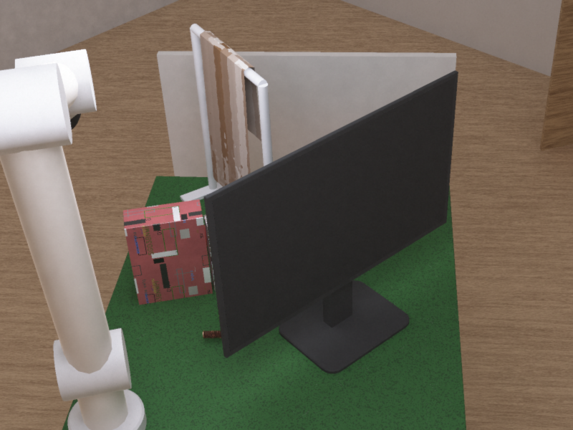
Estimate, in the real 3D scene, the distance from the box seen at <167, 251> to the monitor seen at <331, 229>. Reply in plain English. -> Between the box seen at <167, 251> and the monitor seen at <331, 229>, the distance is 0.37 metres.
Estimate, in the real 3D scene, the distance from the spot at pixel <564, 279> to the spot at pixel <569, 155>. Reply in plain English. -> Between the spot at pixel <564, 279> and the spot at pixel <569, 155>, the distance is 0.75 metres.
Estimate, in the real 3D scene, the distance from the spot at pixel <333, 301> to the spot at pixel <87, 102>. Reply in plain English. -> Between the spot at pixel <333, 301> and the spot at pixel <87, 102>, the distance is 0.60 metres.
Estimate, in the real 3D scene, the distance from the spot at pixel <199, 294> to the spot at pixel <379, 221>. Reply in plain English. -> Between the spot at pixel <199, 294> and the spot at pixel <379, 221>, the distance is 0.43 metres.
